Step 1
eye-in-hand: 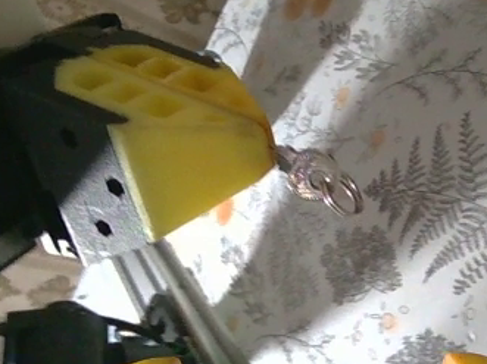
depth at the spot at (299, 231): 0.429 m
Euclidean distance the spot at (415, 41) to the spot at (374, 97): 0.048 m
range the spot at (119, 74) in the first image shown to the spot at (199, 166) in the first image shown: 0.039 m
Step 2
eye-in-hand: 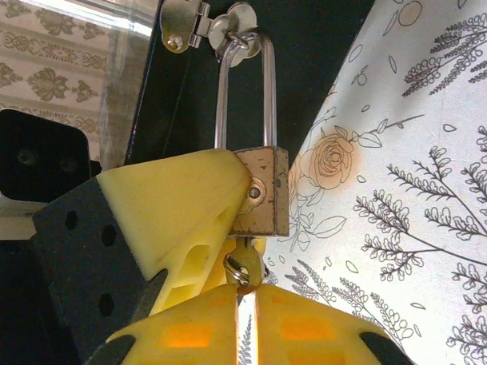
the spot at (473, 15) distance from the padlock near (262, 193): 0.089 m
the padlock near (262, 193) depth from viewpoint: 0.089 m
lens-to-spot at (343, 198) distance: 0.138 m
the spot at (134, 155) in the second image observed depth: 0.119 m
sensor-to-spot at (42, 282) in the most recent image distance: 0.099 m
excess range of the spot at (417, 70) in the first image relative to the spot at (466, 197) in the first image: 0.057 m
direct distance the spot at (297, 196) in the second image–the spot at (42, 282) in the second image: 0.117 m
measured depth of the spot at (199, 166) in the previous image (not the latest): 0.151 m
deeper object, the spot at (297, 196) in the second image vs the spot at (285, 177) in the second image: the spot at (297, 196) in the second image
